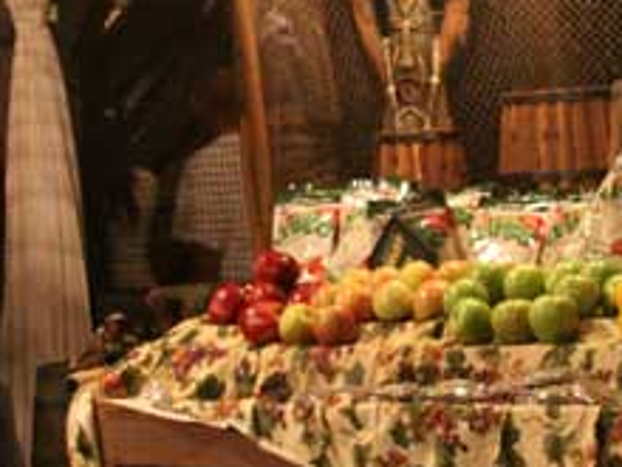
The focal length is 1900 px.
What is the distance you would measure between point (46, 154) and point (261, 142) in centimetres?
160

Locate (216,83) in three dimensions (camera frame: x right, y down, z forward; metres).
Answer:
(-0.48, -0.77, 9.81)

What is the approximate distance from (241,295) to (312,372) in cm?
66

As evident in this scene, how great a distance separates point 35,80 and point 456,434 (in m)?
3.89

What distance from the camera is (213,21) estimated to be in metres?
9.72

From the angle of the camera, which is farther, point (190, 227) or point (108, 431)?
point (190, 227)

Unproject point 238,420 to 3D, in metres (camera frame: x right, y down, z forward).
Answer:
(-0.23, 0.60, 6.14)

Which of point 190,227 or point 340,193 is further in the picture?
point 190,227

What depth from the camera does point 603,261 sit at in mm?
6023

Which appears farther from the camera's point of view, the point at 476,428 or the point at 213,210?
the point at 213,210

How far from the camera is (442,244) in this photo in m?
6.73

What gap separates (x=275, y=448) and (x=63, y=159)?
3.16 metres

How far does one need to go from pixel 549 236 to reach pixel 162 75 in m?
3.90

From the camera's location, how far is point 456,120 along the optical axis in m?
7.44

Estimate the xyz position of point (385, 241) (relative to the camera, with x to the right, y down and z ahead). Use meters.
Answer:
(0.27, 0.03, 6.80)

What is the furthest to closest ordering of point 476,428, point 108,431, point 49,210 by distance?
point 49,210 → point 108,431 → point 476,428

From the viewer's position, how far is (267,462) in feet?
19.9

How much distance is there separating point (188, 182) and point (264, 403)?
3.80 metres

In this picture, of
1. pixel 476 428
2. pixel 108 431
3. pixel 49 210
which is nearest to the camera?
pixel 476 428

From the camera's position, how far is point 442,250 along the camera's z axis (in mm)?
6719

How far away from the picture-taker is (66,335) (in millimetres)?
8754

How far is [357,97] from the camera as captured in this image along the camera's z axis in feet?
25.1

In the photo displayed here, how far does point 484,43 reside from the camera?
24.2 feet
